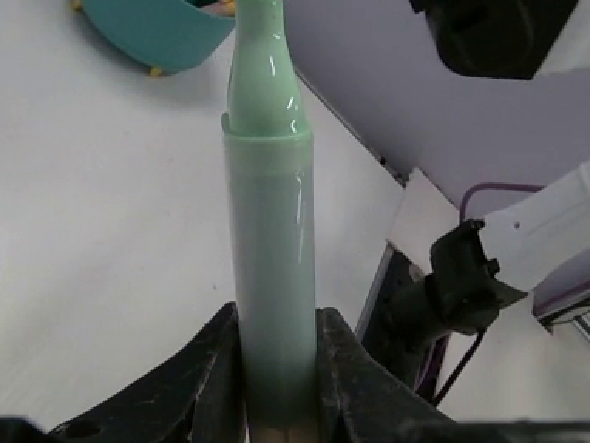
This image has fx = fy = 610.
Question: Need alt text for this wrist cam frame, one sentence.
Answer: A robot gripper holds a pale green marker-like object above a white table, with part of a robot arm at the right.

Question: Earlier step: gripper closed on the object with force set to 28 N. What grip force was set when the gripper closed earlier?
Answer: The grip force was set to 28 N.

Question: Estimate the distance between the camera and point [579, 147].
Answer: Roughly 77.8 cm from the viewpoint.

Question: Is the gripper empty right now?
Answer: No, it's holding something.

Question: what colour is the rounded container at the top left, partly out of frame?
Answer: Teal

Question: what is distance of point [464, 419] to the camera
Answer: I'd estimate 63.6 cm.

Question: Hey, which is nearer the camera, the pale green pen at [267, 181] or point [128, 278]?
Answer: The pale green pen at [267, 181] sits closer.

